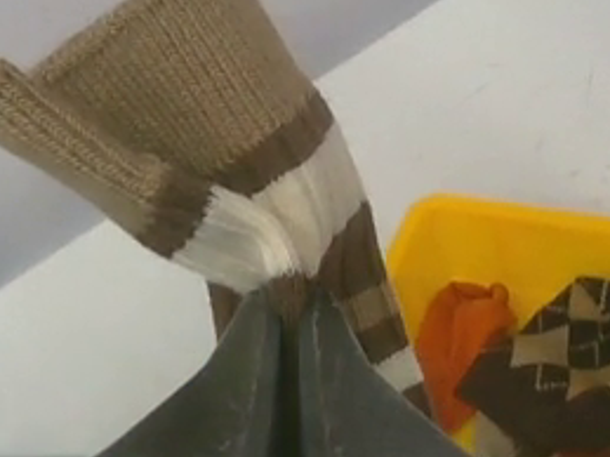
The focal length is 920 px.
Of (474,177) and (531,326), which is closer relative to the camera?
(531,326)

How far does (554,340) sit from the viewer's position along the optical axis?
49.8cm

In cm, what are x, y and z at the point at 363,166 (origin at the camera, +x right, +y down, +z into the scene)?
(4.2, -4.5, 66.7)

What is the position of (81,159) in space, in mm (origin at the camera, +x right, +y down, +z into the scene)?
(-30, -9, 124)

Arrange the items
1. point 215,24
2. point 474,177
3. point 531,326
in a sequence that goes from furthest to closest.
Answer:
point 474,177
point 531,326
point 215,24

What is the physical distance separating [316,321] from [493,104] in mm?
567

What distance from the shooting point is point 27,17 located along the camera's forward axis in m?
0.655

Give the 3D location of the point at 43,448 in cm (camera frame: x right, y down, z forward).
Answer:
(-16.6, 13.9, 58.1)

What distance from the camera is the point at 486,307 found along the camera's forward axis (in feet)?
1.698

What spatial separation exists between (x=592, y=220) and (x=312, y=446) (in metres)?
0.433

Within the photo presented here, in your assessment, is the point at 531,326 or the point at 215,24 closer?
the point at 215,24

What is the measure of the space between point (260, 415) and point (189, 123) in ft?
0.175

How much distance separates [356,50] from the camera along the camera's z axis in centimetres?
82.2

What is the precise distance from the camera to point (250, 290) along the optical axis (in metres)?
0.136

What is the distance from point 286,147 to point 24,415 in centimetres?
52.1

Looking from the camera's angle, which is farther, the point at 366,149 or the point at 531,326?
the point at 366,149

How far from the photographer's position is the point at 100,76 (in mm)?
132

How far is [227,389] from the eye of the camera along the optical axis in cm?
10.2

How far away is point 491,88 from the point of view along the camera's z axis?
0.683 m

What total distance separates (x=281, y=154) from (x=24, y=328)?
0.565 m

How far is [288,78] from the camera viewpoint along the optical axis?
138mm

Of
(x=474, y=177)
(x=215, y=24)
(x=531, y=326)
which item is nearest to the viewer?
(x=215, y=24)
